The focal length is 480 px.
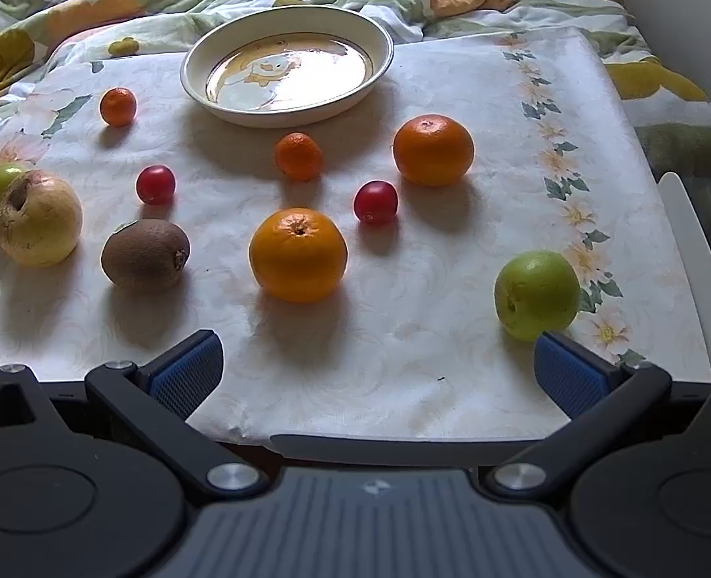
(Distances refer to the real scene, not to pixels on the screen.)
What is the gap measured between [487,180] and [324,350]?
0.18 m

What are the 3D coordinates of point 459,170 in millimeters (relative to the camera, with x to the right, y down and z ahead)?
(73, -83, 332)

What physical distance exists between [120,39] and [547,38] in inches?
30.43

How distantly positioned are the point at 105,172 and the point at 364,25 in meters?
0.29

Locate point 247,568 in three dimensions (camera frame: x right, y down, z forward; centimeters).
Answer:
(-1.2, 3.0, 4.5)

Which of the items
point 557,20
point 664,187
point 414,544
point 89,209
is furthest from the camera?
point 557,20

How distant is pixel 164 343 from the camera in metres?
0.29

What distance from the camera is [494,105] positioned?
40.4cm

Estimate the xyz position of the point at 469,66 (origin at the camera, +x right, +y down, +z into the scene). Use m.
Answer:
(0.113, -0.218, 0.439)

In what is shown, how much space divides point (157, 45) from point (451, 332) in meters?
0.81

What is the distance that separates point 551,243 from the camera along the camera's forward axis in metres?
0.32

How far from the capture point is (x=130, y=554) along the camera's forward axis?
44mm

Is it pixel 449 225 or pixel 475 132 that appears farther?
pixel 475 132

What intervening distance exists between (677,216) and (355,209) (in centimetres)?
23.8

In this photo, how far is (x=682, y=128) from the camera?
530 mm

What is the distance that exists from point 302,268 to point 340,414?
8.4 centimetres

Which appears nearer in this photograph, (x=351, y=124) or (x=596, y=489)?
(x=596, y=489)

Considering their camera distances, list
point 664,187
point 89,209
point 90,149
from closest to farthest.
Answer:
1. point 664,187
2. point 89,209
3. point 90,149

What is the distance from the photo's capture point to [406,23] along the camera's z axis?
0.79 m

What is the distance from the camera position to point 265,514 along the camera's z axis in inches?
2.13

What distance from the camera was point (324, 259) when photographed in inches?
10.91

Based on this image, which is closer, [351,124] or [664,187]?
[664,187]

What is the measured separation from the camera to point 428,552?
0.158ft
